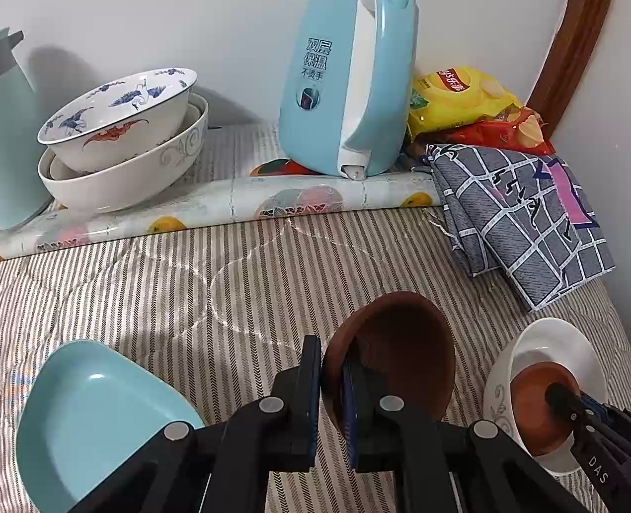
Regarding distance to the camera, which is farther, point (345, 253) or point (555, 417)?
point (345, 253)

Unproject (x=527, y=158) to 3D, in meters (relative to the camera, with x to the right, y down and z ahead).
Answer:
(0.251, -0.121, 0.287)

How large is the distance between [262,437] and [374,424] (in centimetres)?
2.9

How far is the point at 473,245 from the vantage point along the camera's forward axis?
0.264 metres

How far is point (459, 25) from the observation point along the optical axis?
322mm

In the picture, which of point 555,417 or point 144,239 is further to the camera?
point 144,239

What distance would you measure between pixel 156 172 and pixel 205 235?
74 millimetres

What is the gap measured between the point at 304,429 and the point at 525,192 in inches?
13.62

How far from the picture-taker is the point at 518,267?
22.4 centimetres

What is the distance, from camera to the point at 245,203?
265 mm

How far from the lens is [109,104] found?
0.280 metres

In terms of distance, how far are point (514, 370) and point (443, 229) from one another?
0.160 m

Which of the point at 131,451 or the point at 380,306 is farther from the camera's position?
the point at 131,451

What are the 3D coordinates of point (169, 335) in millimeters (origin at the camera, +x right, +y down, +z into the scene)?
(-112, 59, 208)

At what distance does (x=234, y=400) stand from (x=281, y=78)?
0.379 metres

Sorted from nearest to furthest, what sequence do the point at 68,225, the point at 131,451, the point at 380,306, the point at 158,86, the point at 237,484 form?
the point at 237,484 → the point at 380,306 → the point at 131,451 → the point at 68,225 → the point at 158,86

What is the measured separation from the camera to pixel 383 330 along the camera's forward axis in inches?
5.17

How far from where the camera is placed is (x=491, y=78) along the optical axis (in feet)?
1.055

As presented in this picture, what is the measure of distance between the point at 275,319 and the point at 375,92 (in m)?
0.185

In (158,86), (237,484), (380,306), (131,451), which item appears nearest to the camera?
(237,484)

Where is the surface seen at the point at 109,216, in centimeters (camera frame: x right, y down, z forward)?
(-19.8, -3.9, 24.3)

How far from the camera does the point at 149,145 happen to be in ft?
0.757

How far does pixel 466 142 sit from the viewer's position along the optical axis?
1.152ft
